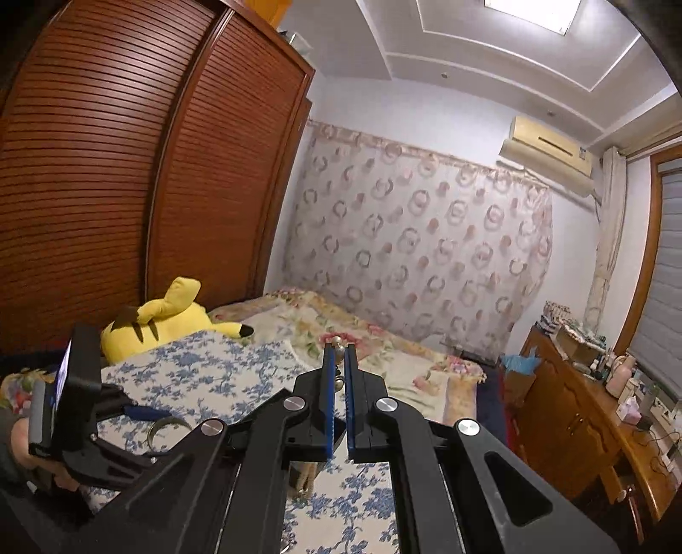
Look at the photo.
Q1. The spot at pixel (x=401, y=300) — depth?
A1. Roughly 2.2 metres.

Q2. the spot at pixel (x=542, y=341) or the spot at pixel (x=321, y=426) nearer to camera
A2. The spot at pixel (x=321, y=426).

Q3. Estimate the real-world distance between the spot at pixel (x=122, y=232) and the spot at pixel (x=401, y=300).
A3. Roughly 2.0 metres.

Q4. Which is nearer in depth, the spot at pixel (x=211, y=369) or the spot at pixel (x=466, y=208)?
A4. The spot at pixel (x=211, y=369).

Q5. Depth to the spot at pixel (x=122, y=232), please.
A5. Roughly 0.7 metres.

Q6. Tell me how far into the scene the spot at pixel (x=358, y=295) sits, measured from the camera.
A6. Roughly 2.3 metres.

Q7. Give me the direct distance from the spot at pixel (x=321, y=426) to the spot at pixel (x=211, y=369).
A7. Roughly 0.5 metres.

